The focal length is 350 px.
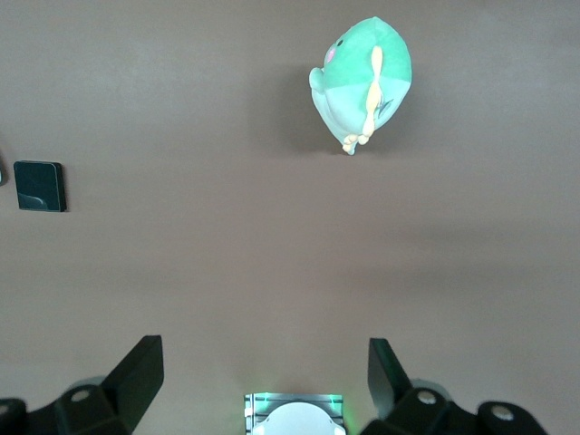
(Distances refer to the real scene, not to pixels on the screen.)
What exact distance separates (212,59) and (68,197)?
1.130 feet

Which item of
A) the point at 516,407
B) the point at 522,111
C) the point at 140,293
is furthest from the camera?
the point at 140,293

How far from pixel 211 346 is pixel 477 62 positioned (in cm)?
67.3

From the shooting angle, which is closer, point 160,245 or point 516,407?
point 516,407

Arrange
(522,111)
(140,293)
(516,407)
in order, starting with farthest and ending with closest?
(140,293)
(522,111)
(516,407)

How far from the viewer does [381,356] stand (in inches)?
5.09

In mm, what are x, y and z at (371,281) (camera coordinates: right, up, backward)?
(142, -113, -632)

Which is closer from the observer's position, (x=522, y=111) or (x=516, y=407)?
(x=516, y=407)

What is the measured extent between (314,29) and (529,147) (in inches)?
15.68

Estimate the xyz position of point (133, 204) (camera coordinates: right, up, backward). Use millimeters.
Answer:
(-276, 25, -607)

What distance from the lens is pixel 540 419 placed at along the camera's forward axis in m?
0.694

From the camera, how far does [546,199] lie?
591 mm

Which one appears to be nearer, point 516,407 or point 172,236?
point 516,407

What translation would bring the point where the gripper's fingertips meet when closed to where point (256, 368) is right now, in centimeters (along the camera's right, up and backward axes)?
(-5.8, -23.1, -51.6)

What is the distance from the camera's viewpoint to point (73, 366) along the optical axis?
0.687 metres

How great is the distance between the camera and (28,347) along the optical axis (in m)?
0.679

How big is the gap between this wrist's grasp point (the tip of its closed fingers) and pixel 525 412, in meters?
0.101

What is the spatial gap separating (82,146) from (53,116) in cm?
6.4

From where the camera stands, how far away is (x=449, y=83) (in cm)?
55.0

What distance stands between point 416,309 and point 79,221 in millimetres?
627

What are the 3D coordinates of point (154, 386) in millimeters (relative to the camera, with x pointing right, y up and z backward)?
(-56, -68, -142)

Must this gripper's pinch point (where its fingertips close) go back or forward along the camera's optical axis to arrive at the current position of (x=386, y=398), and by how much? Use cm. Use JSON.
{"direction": "back", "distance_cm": 4.3}

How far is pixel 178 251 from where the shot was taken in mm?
626

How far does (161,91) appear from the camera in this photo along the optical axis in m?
0.561

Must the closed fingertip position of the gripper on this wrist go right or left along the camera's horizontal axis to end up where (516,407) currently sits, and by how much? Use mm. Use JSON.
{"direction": "right", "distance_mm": 75}

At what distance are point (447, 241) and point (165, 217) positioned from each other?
0.494 m

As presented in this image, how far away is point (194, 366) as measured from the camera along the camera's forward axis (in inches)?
26.84
